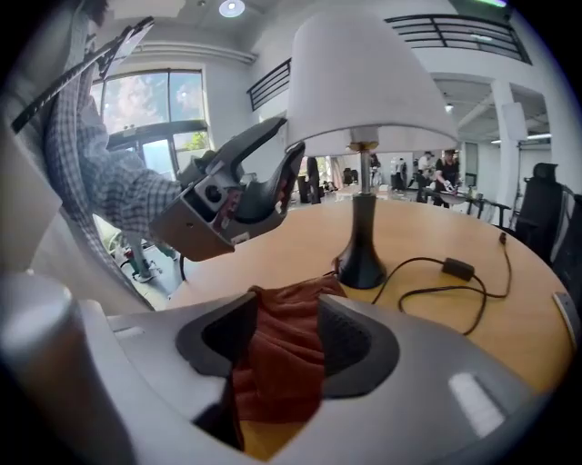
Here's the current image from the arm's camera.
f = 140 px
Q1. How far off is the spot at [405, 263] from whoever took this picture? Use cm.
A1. That's 19 centimetres.

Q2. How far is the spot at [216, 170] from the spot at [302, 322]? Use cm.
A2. Roughly 20 centimetres.

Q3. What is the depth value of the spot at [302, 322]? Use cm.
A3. It's roughly 14 centimetres from the lens.

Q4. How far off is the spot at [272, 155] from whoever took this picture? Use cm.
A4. I'd say 406 centimetres.

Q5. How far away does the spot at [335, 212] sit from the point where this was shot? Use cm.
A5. 51 centimetres.

